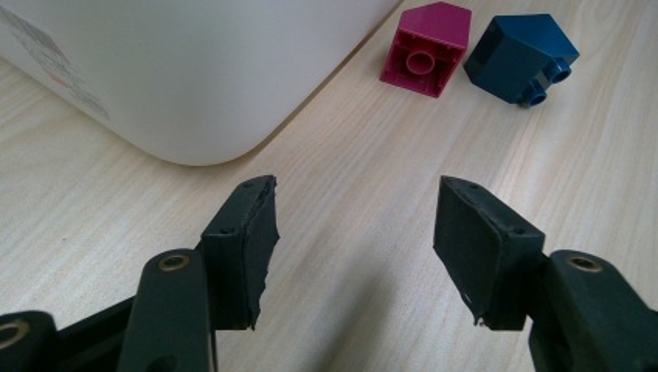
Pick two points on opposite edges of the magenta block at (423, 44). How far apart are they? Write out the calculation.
True span ≈ 3.1 cm
Edge pixels: (396, 35), (461, 57)
Span in pixels = √((461 - 396)² + (57 - 35)²) = 69 px
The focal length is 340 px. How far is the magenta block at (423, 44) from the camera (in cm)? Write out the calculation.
Distance from the camera = focal length × true span / span in pixels = 340 × 3.1 / 69 = 15.3 cm
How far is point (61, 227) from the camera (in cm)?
12.2
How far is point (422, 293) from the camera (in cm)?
12.5
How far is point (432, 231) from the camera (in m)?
0.138
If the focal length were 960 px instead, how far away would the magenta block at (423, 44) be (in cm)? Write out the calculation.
Distance from the camera = focal length × true span / span in pixels = 960 × 3.1 / 69 = 43.1 cm
